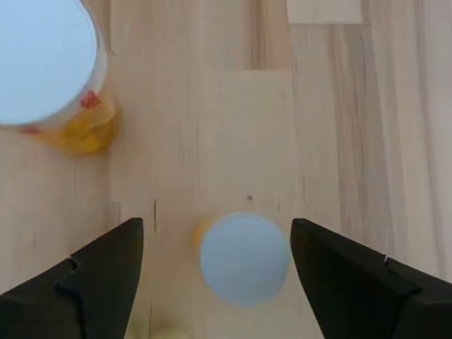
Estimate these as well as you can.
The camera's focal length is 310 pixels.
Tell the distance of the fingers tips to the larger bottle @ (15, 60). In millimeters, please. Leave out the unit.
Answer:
81
